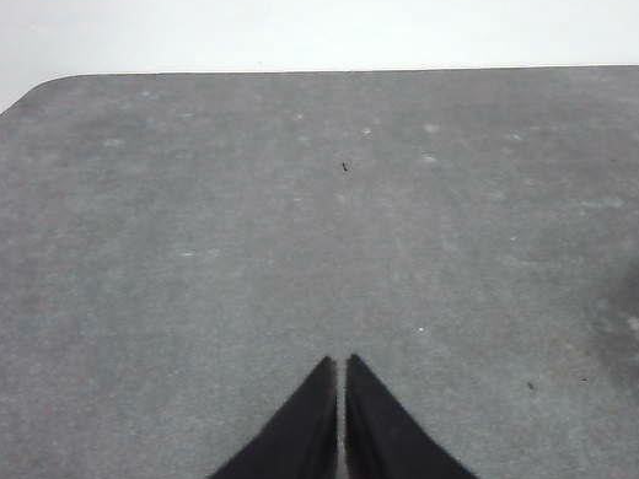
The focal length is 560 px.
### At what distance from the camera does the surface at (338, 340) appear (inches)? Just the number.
12

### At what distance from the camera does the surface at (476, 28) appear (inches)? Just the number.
27

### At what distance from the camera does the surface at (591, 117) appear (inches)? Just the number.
22

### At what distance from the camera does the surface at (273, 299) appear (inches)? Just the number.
13

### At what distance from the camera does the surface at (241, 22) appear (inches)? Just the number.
26

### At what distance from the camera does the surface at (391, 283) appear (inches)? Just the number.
13

